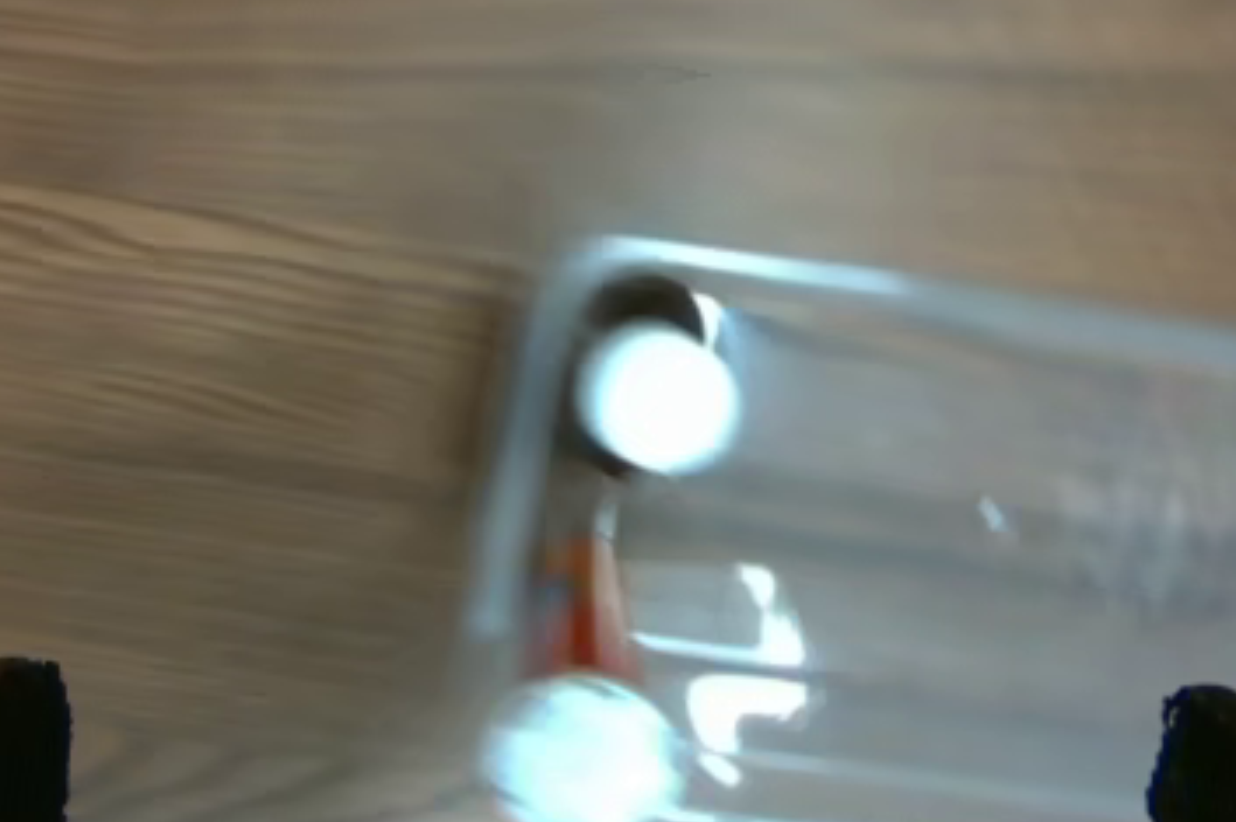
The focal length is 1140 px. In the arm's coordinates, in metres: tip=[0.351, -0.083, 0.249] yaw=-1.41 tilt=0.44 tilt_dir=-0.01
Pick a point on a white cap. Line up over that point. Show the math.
White cap: at (660, 397)
Where the gripper would land: (533, 417)
Offset right in the picture: about 0.024 m
Offset up in the picture: about 0.016 m
Picture right, in the arm's axes = (cos(yaw), sin(yaw)) = (cos(-1.41), sin(-1.41)) = (0.160, -0.987)
Picture up, in the arm's axes = (-sin(yaw), cos(yaw)) = (0.987, 0.160)
Move = offset right * picture right + offset up * picture up = 0.024 * (0.160, -0.987) + 0.016 * (0.987, 0.160) = (0.020, -0.021) m
New position = tip + move = (0.351, -0.083) + (0.020, -0.021) = (0.371, -0.104) m
Distance to move = sqrt(0.020^2 + (-0.021)^2) = 0.029 m
Lined up before the move (within 0.02 m)? 0.029 >= 0.02, so no
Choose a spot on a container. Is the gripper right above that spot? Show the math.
Container: at (1010, 512)
Where the gripper would land: (533, 417)
Offset right in the picture: about 0.152 m
Offset up in the picture: about -0.030 m
Picture right, in the arm's axes = (cos(yaw), sin(yaw)) = (cos(-1.41), sin(-1.41)) = (0.160, -0.987)
Picture up, in the arm's axes = (-sin(yaw), cos(yaw)) = (0.987, 0.160)
Move = offset right * picture right + offset up * picture up = 0.152 * (0.160, -0.987) + (-0.030) * (0.987, 0.160) = (-0.005, -0.155) m
New position = tip + move = (0.351, -0.083) + (-0.005, -0.155) = (0.346, -0.238) m
Distance to move = sqrt((-0.005)^2 + (-0.155)^2) = 0.155 m
Lined up (within 0.02 m)? 0.155 >= 0.02, so no
